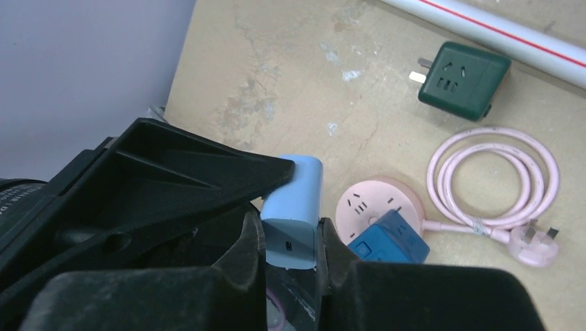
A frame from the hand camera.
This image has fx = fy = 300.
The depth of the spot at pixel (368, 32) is 351 millimeters.
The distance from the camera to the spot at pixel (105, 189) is 129 millimeters.
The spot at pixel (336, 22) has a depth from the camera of 372 millimeters.
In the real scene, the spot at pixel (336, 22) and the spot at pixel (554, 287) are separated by 367 millimeters, point to point.
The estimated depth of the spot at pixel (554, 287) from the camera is 283 millimeters.
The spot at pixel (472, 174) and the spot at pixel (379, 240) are 125 millimeters apart.
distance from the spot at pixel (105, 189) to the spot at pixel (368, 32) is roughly 326 millimeters
